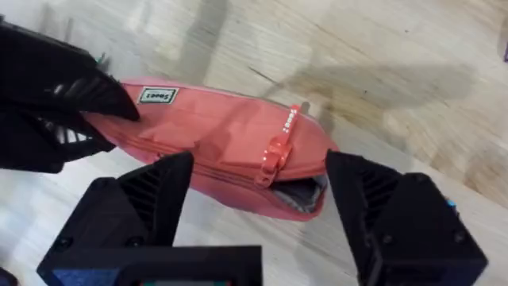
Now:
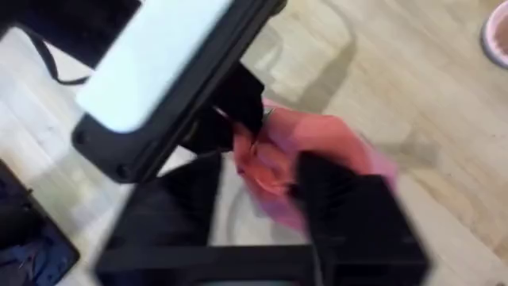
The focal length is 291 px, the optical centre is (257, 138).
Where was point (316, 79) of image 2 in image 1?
[190, 20]
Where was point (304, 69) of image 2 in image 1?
[173, 12]
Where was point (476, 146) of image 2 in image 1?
[389, 49]
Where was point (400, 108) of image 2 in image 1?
[293, 28]
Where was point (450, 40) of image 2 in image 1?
out of view
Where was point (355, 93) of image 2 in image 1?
[238, 25]
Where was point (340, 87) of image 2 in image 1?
[219, 23]
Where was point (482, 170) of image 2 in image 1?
[400, 76]
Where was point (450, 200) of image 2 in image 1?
[372, 121]
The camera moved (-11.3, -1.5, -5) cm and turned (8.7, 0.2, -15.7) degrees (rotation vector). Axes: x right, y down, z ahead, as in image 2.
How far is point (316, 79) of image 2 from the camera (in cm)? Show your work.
In image 1: (190, 20)
Lens distortion: small
Corrected for the turn = (190, 20) rotated by (-8.7, -0.2, 15.7) degrees = (219, 55)
Parallax in x = 219 - 316 = -97 px
Pixels from centre = 219 - 257 = -38 px
Depth = (focal length × move right - pixels from centre × move ahead) / parallax = (291 × (-11.3) - (-38) × (-5)) / (-97) = (-3288.3 - 190) / (-97) = -3478.3 / (-97) = 35.9 cm
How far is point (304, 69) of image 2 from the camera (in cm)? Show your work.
In image 1: (173, 12)
Lens distortion: small
Corrected for the turn = (173, 12) rotated by (-8.7, -0.2, 15.7) degrees = (206, 44)
Parallax in x = 206 - 304 = -98 px
Pixels from centre = 206 - 257 = -51 px
Depth = (focal length × move right - pixels from centre × move ahead) / parallax = (291 × (-11.3) - (-51) × (-5)) / (-98) = (-3288.3 - 255) / (-98) = -3543.3 / (-98) = 36.2 cm
